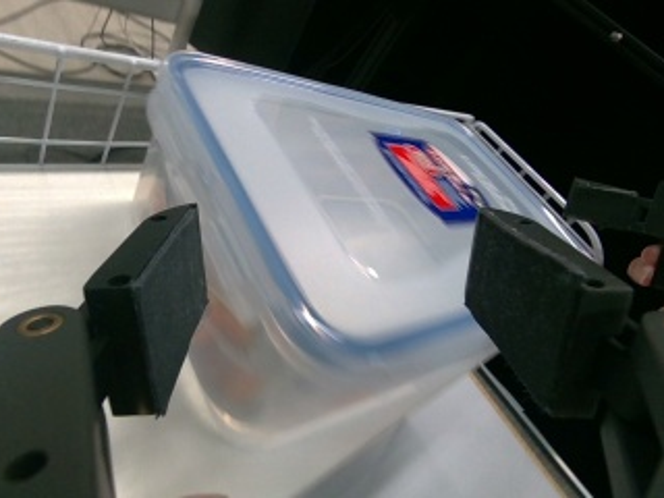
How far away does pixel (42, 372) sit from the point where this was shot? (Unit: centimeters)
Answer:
Close to 5.8 centimeters.
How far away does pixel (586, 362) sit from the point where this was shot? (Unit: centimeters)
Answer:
Close to 7.8 centimeters.
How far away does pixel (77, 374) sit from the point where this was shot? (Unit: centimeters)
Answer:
Close to 5.8 centimeters.
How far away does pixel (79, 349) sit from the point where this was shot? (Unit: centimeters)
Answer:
Close to 6.2 centimeters.
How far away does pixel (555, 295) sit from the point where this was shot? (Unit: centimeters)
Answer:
Close to 8.0 centimeters.
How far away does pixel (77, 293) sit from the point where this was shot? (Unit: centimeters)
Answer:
Close to 35.2 centimeters.
